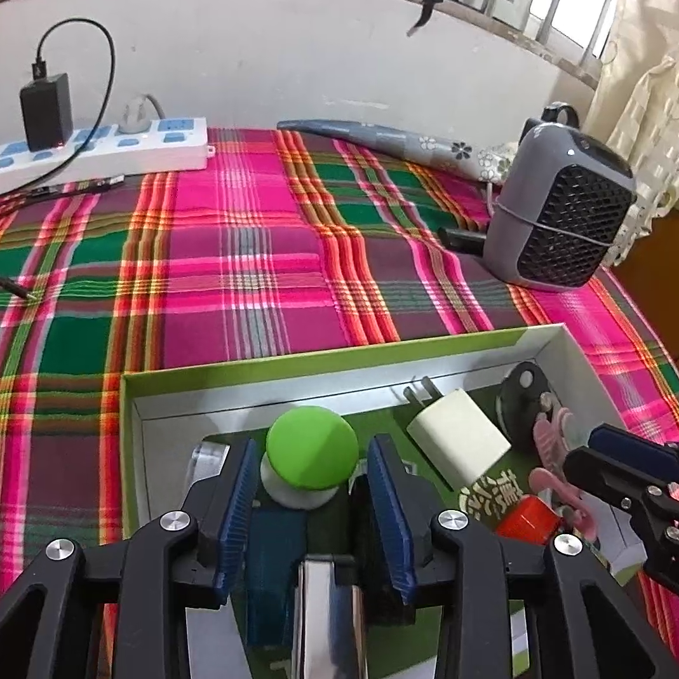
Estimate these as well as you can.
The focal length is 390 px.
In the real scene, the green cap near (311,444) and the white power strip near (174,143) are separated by 27.8 centimeters, point to point.
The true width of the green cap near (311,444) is 3.3 centimeters.
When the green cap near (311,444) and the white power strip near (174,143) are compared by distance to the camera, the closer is the green cap.
